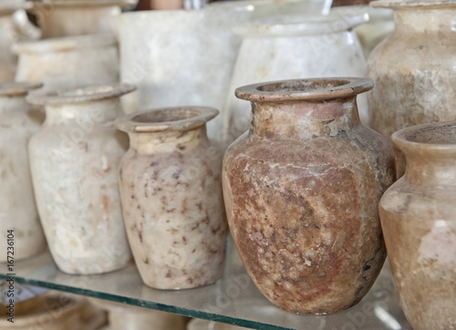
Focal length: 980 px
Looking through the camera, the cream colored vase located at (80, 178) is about 99.7 cm away.
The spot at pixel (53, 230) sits 103.4 cm from the camera.
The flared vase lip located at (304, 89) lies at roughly 89.9 cm from the camera.
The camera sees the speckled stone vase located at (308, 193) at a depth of 80.7 cm.
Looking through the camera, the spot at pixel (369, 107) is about 93.8 cm away.
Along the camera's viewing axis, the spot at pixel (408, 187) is 78.0 cm out.
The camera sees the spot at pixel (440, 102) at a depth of 87.1 cm.
